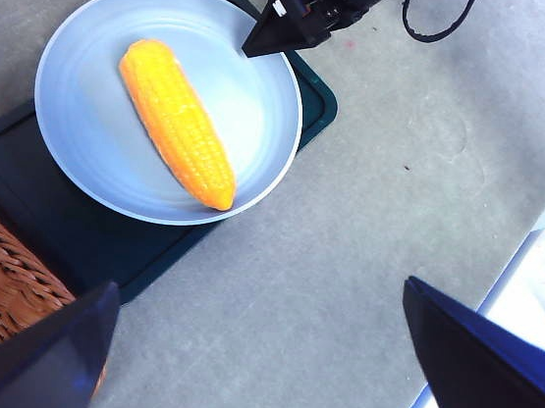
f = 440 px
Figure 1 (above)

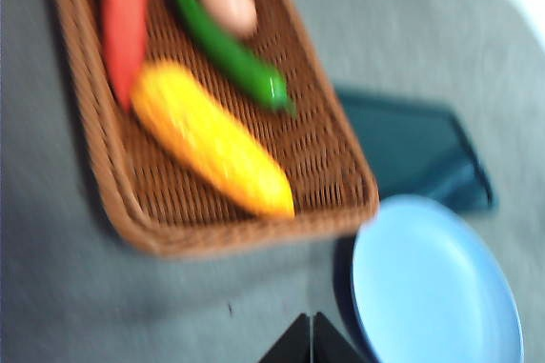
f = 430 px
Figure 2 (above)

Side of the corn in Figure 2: left.
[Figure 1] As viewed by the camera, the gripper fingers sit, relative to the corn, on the right.
